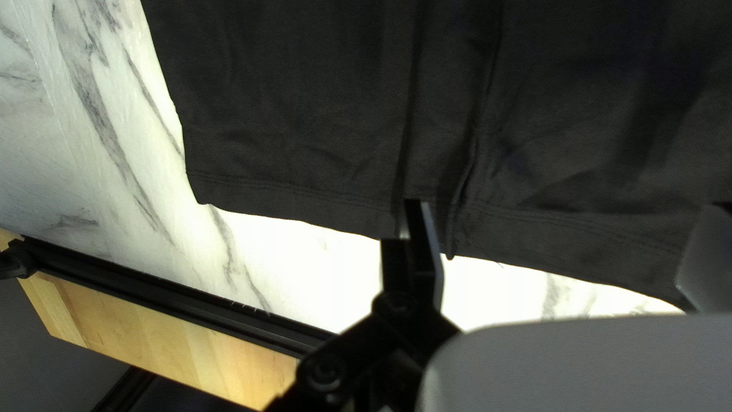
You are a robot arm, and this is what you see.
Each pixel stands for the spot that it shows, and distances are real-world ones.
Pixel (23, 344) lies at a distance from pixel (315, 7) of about 0.514 metres.
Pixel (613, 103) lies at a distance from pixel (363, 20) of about 0.097 metres.
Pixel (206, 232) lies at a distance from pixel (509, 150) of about 0.189 metres.
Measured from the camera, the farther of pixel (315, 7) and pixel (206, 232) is pixel (206, 232).
